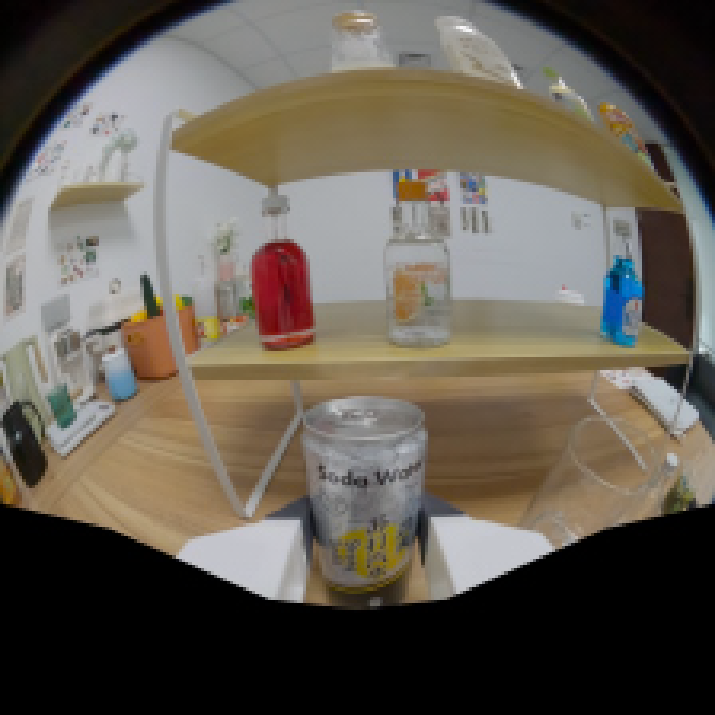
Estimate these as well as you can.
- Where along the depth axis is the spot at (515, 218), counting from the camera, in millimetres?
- about 1585 mm
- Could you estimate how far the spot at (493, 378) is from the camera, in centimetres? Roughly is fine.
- about 46 cm
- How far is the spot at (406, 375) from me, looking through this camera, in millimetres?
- about 145 mm
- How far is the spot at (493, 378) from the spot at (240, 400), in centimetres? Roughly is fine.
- about 44 cm
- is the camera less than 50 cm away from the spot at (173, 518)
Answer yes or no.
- yes
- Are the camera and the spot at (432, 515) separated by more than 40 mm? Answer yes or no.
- yes
